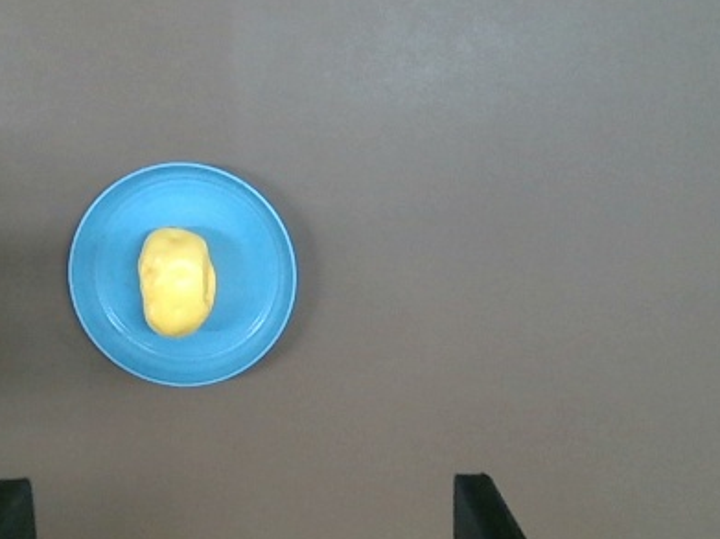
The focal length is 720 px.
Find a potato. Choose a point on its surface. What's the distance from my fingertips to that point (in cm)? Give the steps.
Where the fingertips would meet: at (245, 488), depth ≈ 16.4 cm
Potato: at (177, 282), depth ≈ 58.3 cm
Ahead = object depth - fingertip depth = 58.3 - 16.4 = 41.9 cm
Right of the fingertips ≈ -8.3 cm
Down from the fingertips ≈ -1.6 cm
Straight-line distance = sqrt(ahead^2 + right^2 + down^2) = sqrt(41.9^2 + (-8.3)^2 + (-1.6)^2) = 42.7 cm
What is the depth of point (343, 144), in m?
0.622
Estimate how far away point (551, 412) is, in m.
0.655
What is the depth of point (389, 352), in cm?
64.9
